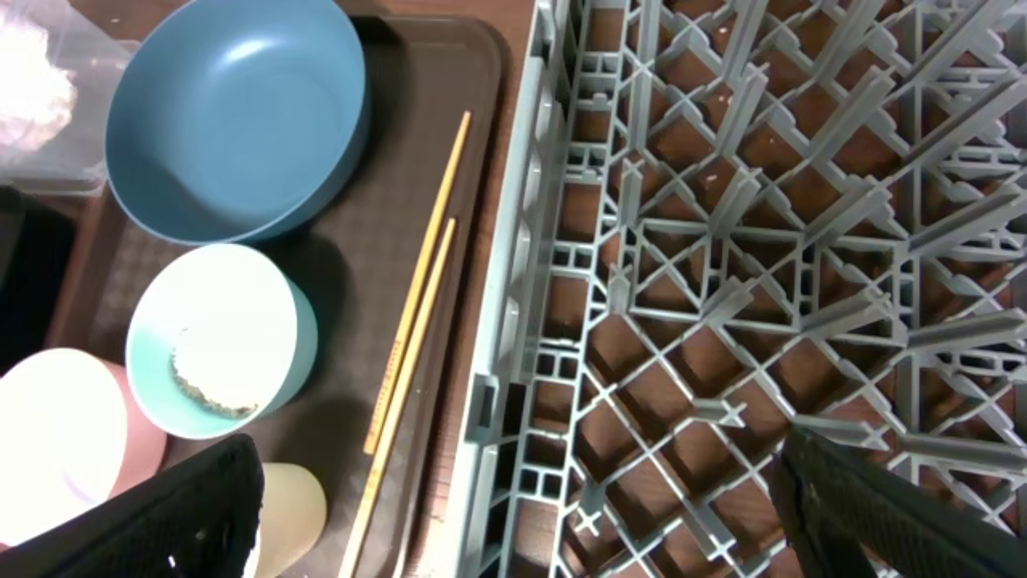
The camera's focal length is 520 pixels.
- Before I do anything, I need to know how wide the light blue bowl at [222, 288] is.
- 0.120 metres, roughly.
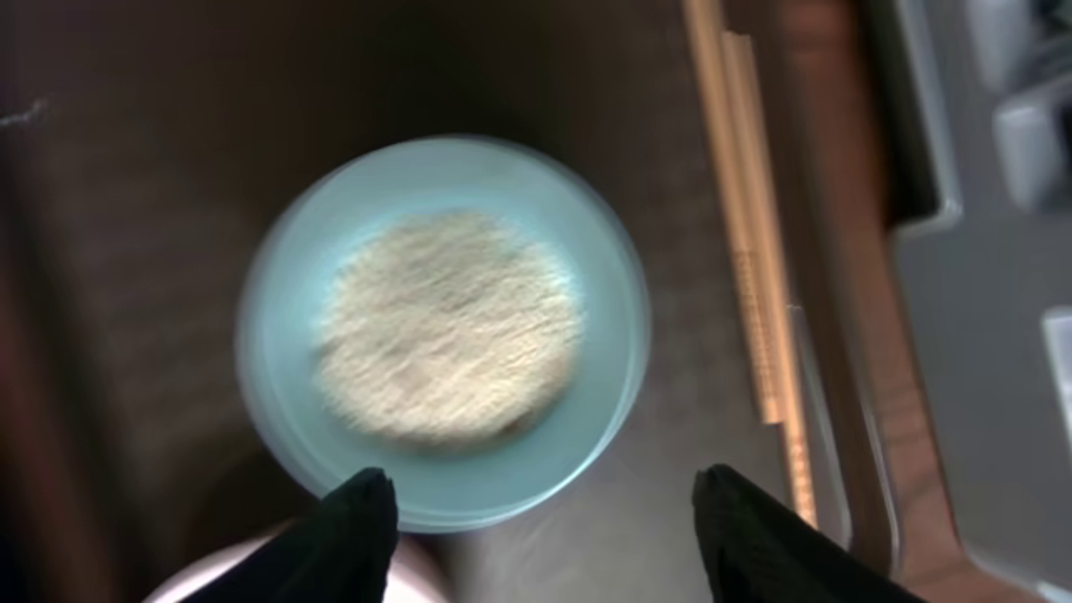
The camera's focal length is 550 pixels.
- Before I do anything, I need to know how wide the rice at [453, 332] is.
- 0.092 metres, roughly.
